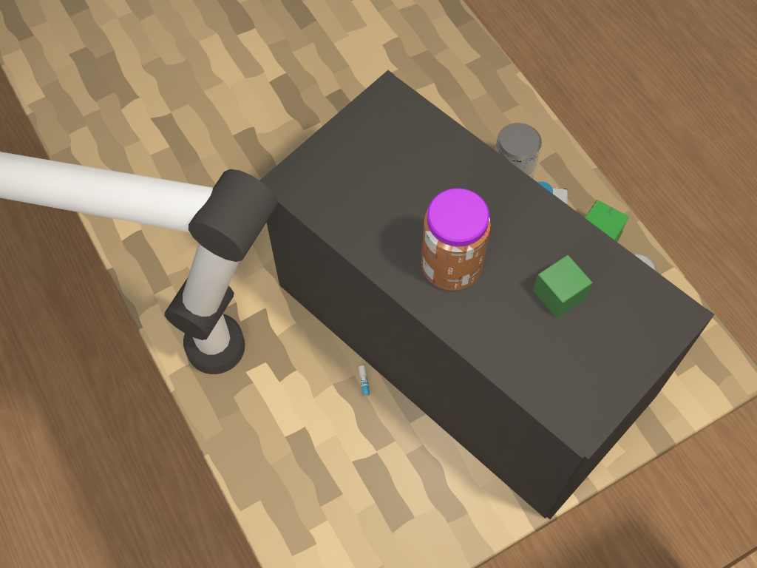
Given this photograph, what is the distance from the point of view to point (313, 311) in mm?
1484

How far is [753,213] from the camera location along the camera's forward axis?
8.151 feet

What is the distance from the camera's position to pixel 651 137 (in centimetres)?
258.4

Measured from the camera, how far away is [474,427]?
1.311 meters

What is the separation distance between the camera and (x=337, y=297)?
53.14 inches

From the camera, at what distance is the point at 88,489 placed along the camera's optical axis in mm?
2184

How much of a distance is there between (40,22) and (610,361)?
3.833ft

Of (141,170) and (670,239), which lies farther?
(670,239)

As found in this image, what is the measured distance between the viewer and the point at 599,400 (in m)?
1.137

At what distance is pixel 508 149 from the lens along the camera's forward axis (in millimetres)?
1479

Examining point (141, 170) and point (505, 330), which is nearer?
point (505, 330)

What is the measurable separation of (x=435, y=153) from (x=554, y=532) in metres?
1.141

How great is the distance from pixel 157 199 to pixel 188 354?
44.0cm

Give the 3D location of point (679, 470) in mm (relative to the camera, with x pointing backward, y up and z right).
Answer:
(-2198, -407, 657)

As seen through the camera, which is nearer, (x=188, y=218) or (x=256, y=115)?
(x=188, y=218)

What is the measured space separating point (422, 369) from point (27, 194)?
52.6cm

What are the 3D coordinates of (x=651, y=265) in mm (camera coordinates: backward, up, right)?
(-1380, 26, 374)
